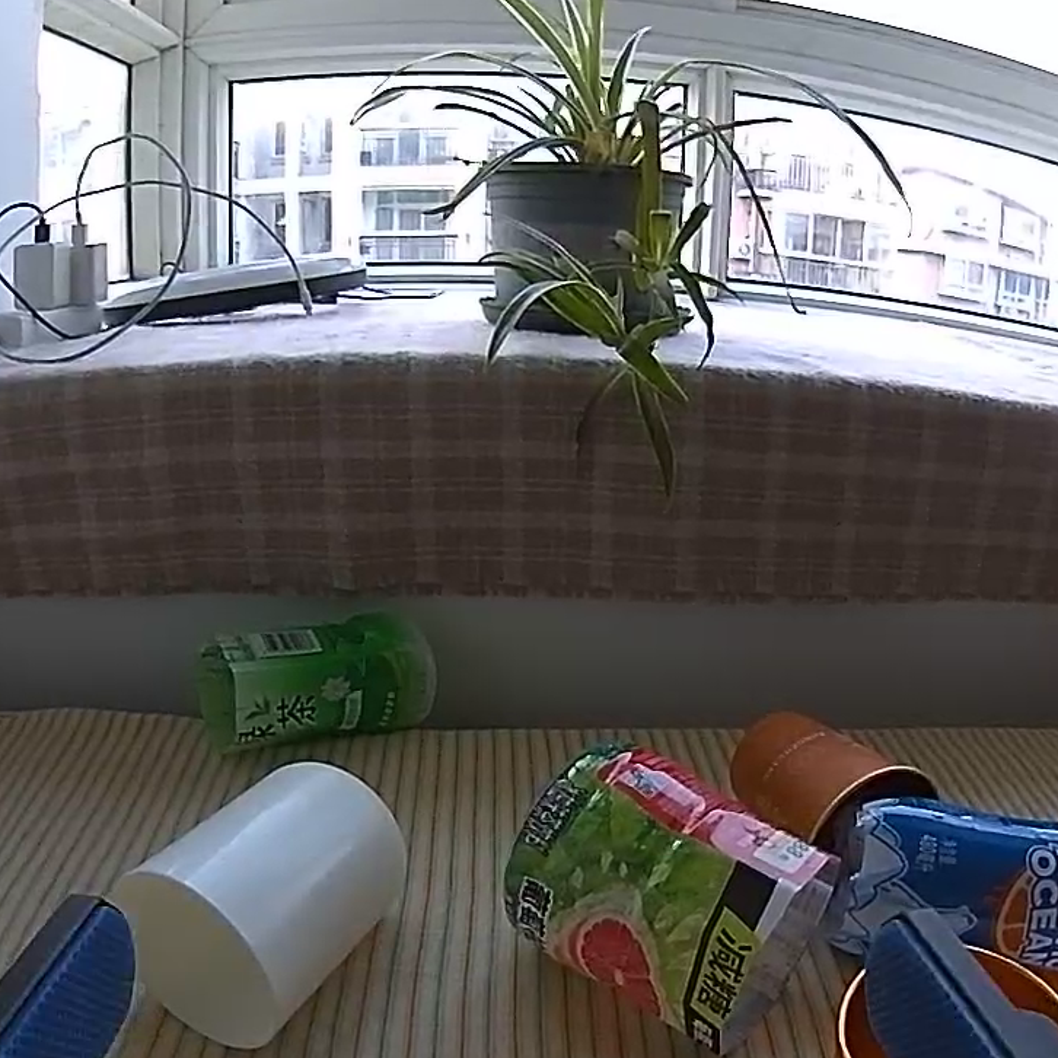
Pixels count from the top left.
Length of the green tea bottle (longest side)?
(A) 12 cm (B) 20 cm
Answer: (A)
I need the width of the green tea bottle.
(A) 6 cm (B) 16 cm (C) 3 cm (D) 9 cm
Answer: (A)
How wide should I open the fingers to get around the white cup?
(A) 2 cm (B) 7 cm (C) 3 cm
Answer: (B)
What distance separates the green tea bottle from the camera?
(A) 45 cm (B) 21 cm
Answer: (A)
